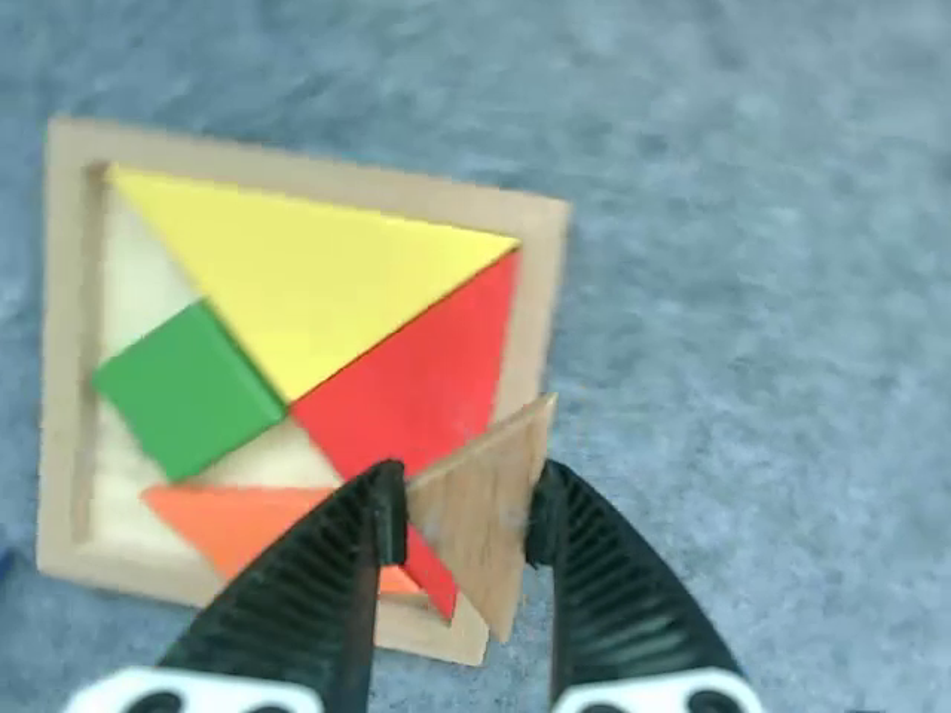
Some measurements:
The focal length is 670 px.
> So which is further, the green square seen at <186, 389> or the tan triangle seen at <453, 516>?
green square
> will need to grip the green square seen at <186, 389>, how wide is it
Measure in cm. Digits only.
3.5
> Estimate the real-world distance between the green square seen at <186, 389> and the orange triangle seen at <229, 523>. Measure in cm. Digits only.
3.6
